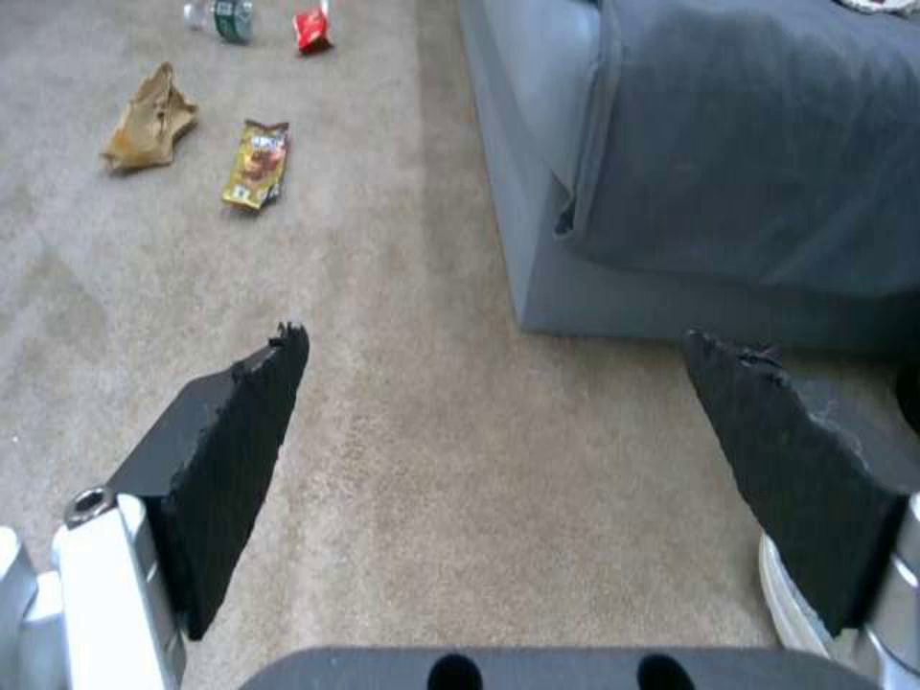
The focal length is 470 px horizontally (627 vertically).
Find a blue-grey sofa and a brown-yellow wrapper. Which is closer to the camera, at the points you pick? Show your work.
Blue-grey sofa: at (690, 163), depth ~ 42.4 cm
Brown-yellow wrapper: at (256, 166), depth ~ 75.8 cm
Depths: 42.4 < 75.8
Closer: blue-grey sofa
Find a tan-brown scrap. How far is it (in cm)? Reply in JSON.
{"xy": [149, 121], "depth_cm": 74.4}
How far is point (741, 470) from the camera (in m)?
0.10
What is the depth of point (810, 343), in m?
0.63
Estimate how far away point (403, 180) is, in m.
0.80
